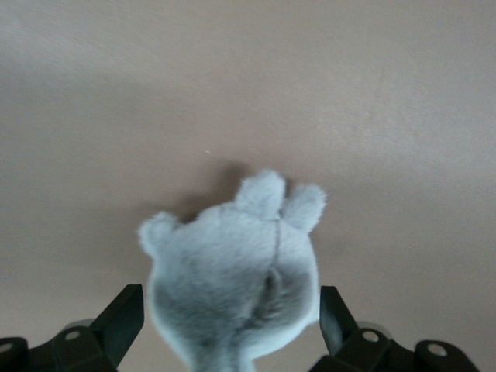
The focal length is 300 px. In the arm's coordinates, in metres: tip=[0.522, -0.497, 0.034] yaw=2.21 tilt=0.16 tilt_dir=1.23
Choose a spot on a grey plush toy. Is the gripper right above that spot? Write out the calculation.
Grey plush toy: pixel (232, 272)
Where the gripper would land: (231, 302)
Error right in the image: about 0.000 m
Error up in the image: about 0.027 m
Image right, in the arm's axes = (cos(yaw), sin(yaw)) = (cos(2.21), sin(2.21)) = (-0.597, 0.803)
Image up, in the arm's axes = (-sin(yaw), cos(yaw)) = (-0.803, -0.597)
Move = error right * image right + error up * image up = 0.000 * (-0.597, 0.803) + 0.027 * (-0.803, -0.597) = (-0.022, -0.016) m
Target = tip + move = (0.522, -0.497) + (-0.022, -0.016) = (0.500, -0.513) m
Distance to move = sqrt((-0.022)^2 + (-0.016)^2) = 0.027 m
Lined up (within 0.02 m)? 0.027 >= 0.02, so no
